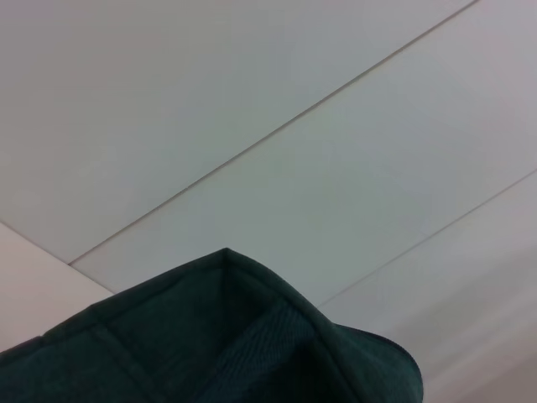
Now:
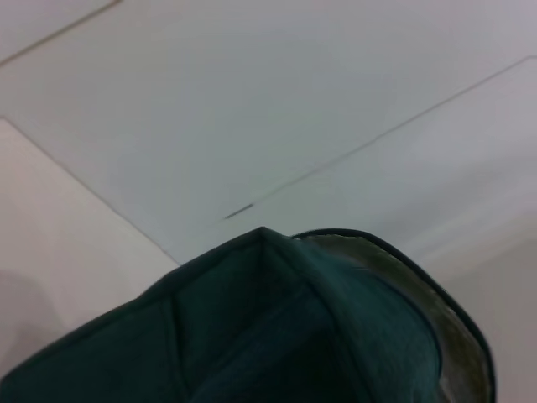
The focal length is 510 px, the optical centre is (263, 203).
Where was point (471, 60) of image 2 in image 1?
[482, 181]
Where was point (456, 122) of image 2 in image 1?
[484, 229]
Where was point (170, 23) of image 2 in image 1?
[219, 202]
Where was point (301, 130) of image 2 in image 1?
[337, 255]
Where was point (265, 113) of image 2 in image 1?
[303, 248]
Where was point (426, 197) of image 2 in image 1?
[473, 292]
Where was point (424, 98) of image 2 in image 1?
[446, 215]
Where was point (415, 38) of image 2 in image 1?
[425, 175]
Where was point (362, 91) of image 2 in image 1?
[386, 219]
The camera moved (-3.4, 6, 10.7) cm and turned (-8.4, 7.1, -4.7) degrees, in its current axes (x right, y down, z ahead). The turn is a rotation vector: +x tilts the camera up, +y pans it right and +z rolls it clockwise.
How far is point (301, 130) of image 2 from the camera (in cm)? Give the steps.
Same point in image 1: (337, 255)
Lens distortion: small
Without the rotation = (337, 255) rotated by (8.4, -7.1, 4.7) degrees = (272, 183)
Shift in y = 183 - 130 = 53 px
Pixels from centre = 183 - 203 = -20 px
Depth = (focal length * move down - pixels from centre * move ahead) / shift = (510 * 6 - (-20) * 10.7) / 53 = (3060 - (-214)) / 53 = 3274 / 53 = 61.8 cm
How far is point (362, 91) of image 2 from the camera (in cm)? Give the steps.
Same point in image 1: (386, 219)
Lens distortion: small
Without the rotation = (386, 219) rotated by (8.4, -7.1, 4.7) degrees = (322, 152)
Shift in y = 152 - 91 = 61 px
Pixels from centre = 152 - 203 = -51 px
Depth = (focal length * move down - pixels from centre * move ahead) / shift = (510 * 6 - (-51) * 10.7) / 61 = (3060 - (-545.7)) / 61 = 3605.7 / 61 = 59.1 cm
